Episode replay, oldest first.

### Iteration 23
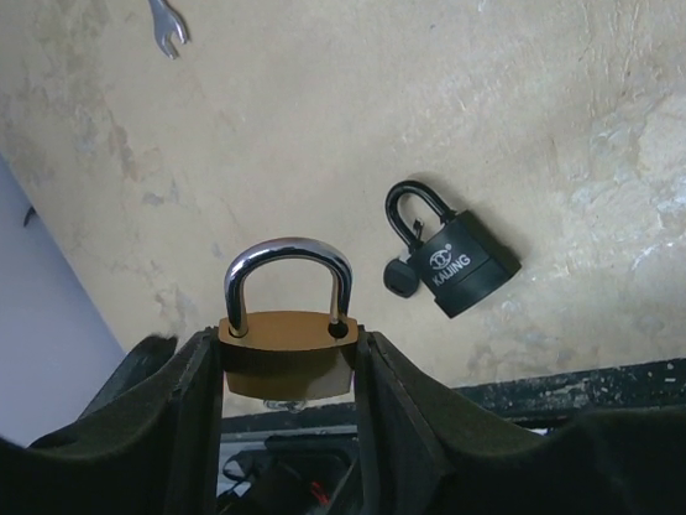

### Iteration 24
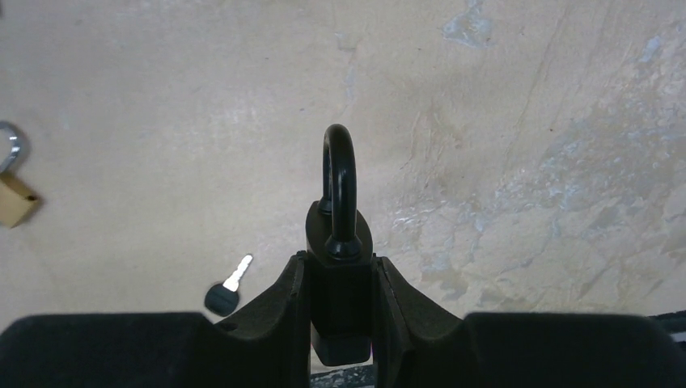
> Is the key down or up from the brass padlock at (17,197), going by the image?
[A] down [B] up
A
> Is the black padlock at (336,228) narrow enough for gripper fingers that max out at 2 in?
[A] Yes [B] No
A
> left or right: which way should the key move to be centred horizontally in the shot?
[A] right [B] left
A
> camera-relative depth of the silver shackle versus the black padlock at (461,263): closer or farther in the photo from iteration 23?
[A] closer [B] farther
A
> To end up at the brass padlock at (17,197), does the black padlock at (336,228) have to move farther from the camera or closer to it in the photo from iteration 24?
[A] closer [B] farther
B
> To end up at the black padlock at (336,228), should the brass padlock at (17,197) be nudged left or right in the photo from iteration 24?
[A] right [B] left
A
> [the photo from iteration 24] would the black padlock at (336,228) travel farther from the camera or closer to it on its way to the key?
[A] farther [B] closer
A
